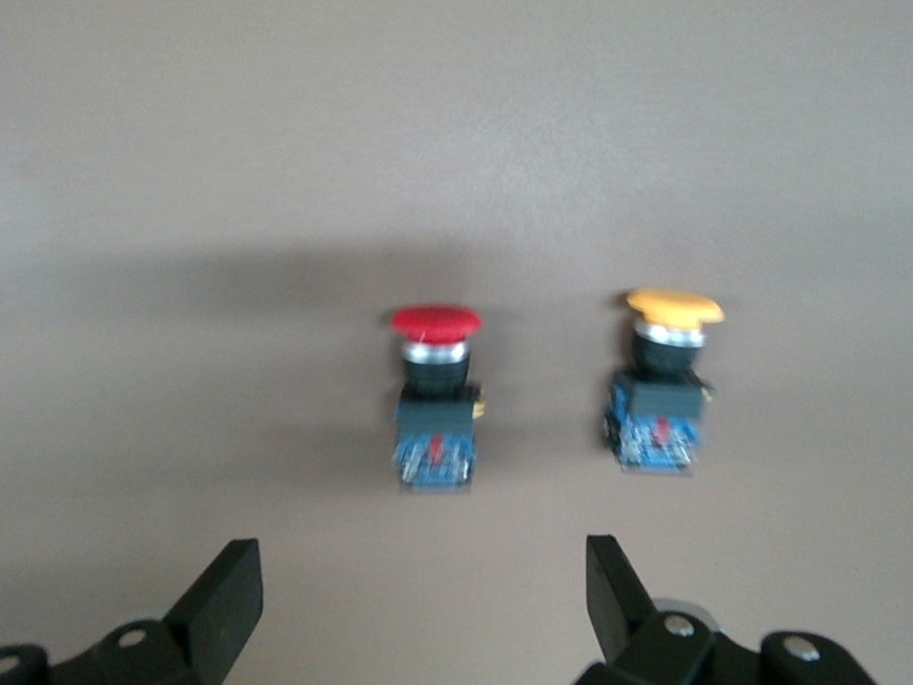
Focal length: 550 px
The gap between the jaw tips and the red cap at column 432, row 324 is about 9.5 cm.
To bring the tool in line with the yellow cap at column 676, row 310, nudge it right.
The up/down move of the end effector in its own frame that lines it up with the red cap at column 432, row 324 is 6.0 cm up.
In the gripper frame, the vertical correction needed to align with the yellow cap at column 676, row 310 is 6.6 cm up.
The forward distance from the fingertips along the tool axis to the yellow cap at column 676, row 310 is 7.1 cm.
